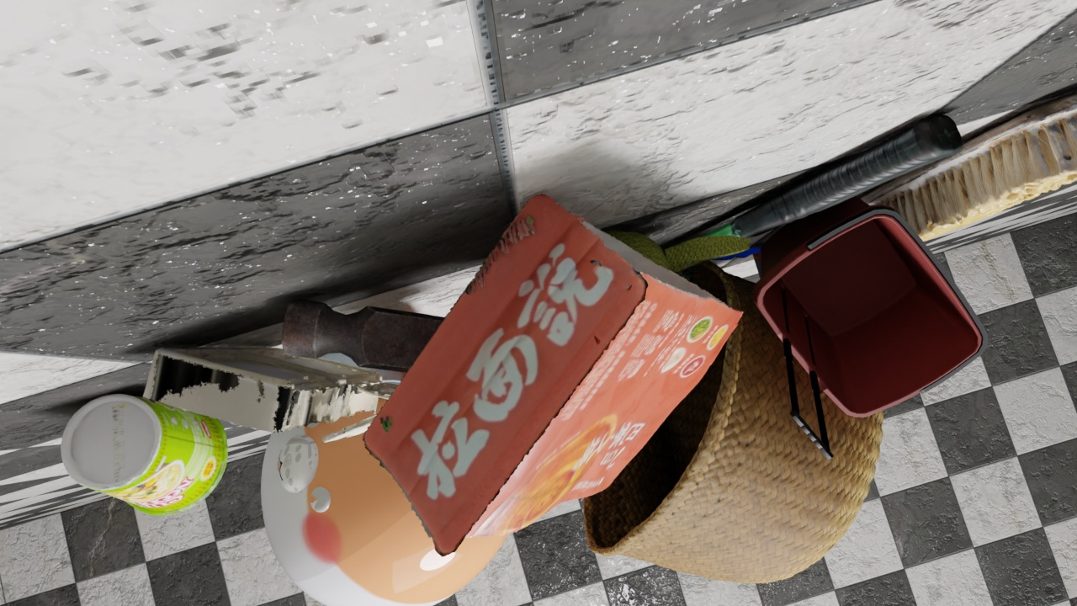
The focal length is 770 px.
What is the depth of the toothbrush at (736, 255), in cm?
77.8
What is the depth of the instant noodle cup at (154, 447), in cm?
60.7
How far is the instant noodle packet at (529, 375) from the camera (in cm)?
44.4
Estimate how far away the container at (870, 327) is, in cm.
56.3
